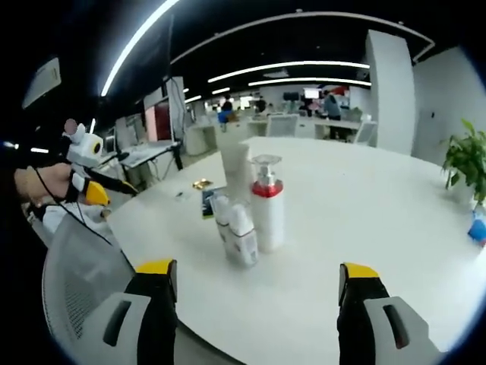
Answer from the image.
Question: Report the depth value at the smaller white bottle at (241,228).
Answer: 20.2 centimeters

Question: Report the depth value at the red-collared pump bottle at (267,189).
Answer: 21.4 centimeters

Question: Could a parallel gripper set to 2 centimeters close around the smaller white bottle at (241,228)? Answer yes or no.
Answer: no

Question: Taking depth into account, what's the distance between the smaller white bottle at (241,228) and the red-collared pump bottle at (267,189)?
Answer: 6.2 centimeters

